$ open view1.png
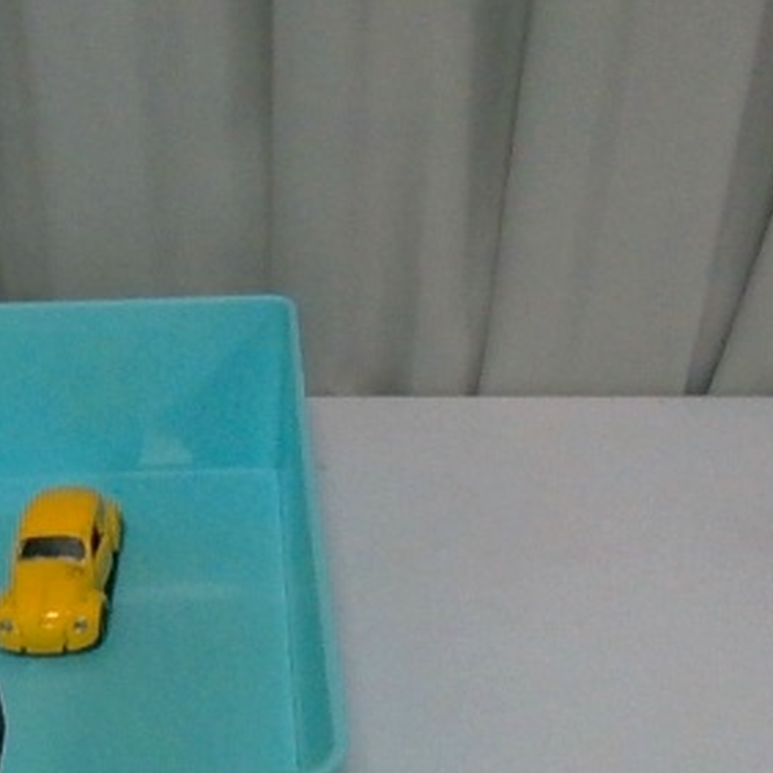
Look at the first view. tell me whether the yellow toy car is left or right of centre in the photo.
left
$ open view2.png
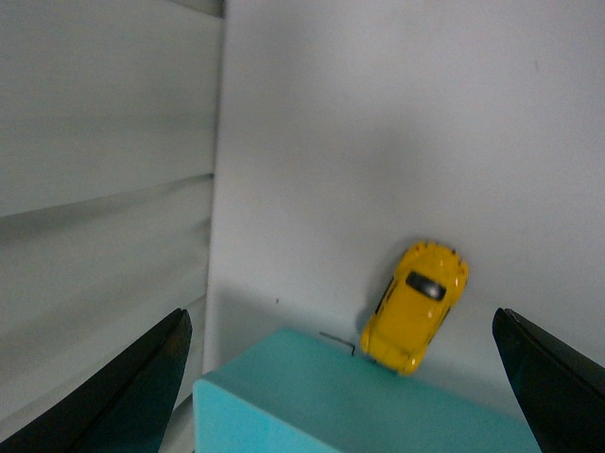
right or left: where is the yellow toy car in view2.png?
right
